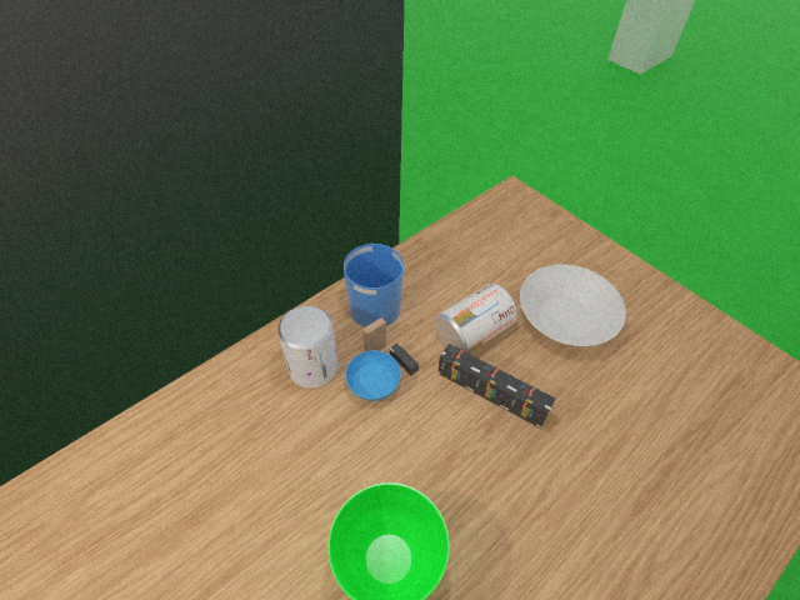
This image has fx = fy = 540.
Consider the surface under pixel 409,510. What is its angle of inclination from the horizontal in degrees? 58 degrees
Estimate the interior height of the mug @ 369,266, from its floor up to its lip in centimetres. 10.2 centimeters
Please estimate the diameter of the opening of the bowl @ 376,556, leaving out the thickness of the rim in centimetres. 13.0 centimeters
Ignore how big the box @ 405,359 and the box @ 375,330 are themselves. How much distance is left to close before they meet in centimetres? 1.5 centimeters
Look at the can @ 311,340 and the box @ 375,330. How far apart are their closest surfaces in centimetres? 4.3 centimeters
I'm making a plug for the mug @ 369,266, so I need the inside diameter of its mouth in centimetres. 8.8 centimeters
